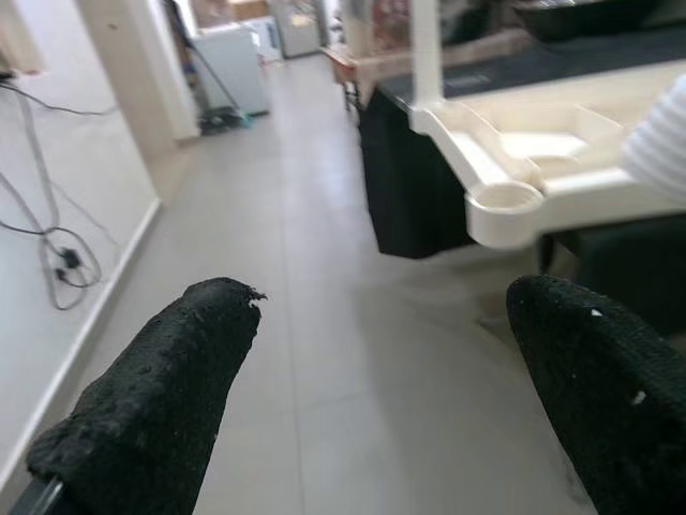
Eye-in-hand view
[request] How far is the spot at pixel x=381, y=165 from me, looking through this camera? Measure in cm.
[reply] Roughly 95 cm.
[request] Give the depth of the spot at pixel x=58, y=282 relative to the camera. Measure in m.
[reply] I'd estimate 1.21 m.
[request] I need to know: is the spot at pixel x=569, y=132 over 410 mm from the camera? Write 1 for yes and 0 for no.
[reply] 1
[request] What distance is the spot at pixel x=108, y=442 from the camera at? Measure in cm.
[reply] The depth is 6 cm.
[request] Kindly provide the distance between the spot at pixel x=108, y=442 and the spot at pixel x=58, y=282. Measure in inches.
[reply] About 55 in.
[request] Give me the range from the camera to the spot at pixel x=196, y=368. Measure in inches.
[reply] Roughly 3 in.
